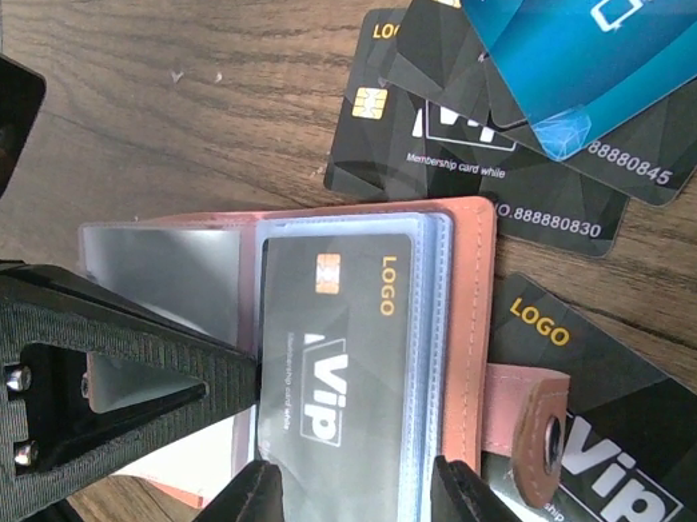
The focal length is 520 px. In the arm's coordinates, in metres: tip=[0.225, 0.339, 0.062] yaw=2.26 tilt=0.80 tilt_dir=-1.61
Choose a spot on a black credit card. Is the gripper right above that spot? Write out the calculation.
Black credit card: pixel (333, 353)
Spot straight below the gripper: (454, 453)
Gap right in the image: about -0.033 m
Gap up in the image: about 0.023 m
Image right, in the arm's axes = (cos(yaw), sin(yaw)) = (cos(2.26), sin(2.26)) = (-0.636, 0.772)
Image up, in the arm's axes = (-sin(yaw), cos(yaw)) = (-0.772, -0.636)
Move = gap right * image right + gap up * image up = -0.033 * (-0.636, 0.772) + 0.023 * (-0.772, -0.636) = (0.003, -0.040) m
New position = tip + move = (0.225, 0.339) + (0.003, -0.040) = (0.228, 0.299) m
Distance to move = sqrt(0.003^2 + (-0.040)^2) = 0.040 m
Lined up (within 0.02 m)? 0.040 >= 0.02, so no
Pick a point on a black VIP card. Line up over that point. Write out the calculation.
Black VIP card: pixel (668, 486)
Spot straight below the gripper: (454, 453)
Gap right in the image: about 0.044 m
Gap up in the image: about -0.002 m
Image right, in the arm's axes = (cos(yaw), sin(yaw)) = (cos(2.26), sin(2.26)) = (-0.636, 0.772)
Image up, in the arm's axes = (-sin(yaw), cos(yaw)) = (-0.772, -0.636)
Move = gap right * image right + gap up * image up = 0.044 * (-0.636, 0.772) + (-0.002) * (-0.772, -0.636) = (-0.026, 0.035) m
New position = tip + move = (0.225, 0.339) + (-0.026, 0.035) = (0.199, 0.374) m
Distance to move = sqrt((-0.026)^2 + 0.035^2) = 0.044 m
Lined up before moving (within 0.02 m)? 0.044 >= 0.02, so no
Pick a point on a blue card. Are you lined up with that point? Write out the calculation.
Blue card: pixel (585, 55)
Spot straight below the gripper: (454, 453)
Gap right in the image: about 0.032 m
Gap up in the image: about 0.090 m
Image right, in the arm's axes = (cos(yaw), sin(yaw)) = (cos(2.26), sin(2.26)) = (-0.636, 0.772)
Image up, in the arm's axes = (-sin(yaw), cos(yaw)) = (-0.772, -0.636)
Move = gap right * image right + gap up * image up = 0.032 * (-0.636, 0.772) + 0.090 * (-0.772, -0.636) = (-0.090, -0.033) m
New position = tip + move = (0.225, 0.339) + (-0.090, -0.033) = (0.135, 0.306) m
Distance to move = sqrt((-0.090)^2 + (-0.033)^2) = 0.096 m
Lined up (within 0.02 m)? 0.096 >= 0.02, so no
